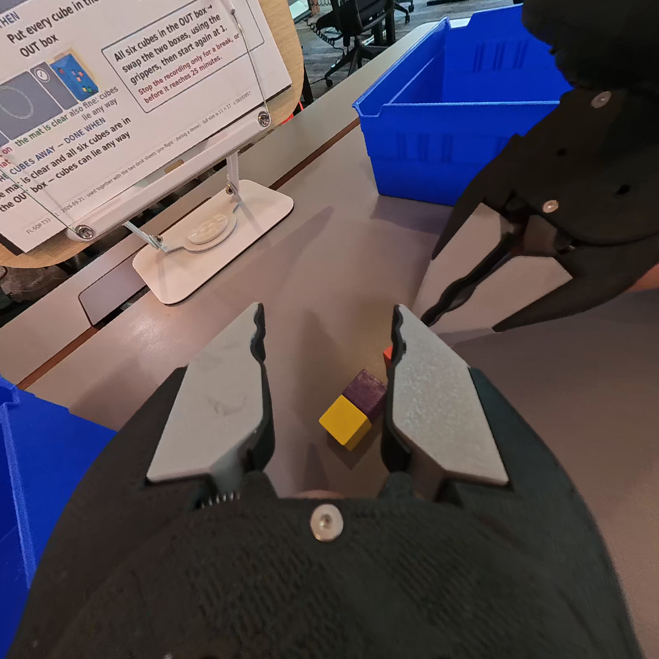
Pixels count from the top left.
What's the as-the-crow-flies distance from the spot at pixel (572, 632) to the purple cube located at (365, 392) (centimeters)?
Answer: ~15.9 cm
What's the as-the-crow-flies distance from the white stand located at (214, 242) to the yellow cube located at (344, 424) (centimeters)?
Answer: ~31.3 cm
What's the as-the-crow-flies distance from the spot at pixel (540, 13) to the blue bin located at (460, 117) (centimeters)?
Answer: ~19.8 cm
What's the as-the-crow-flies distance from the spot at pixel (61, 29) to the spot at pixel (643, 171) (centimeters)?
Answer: ~34.6 cm
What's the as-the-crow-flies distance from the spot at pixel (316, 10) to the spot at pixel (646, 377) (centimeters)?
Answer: ~497.6 cm
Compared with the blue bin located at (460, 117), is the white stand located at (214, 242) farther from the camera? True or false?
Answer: True.
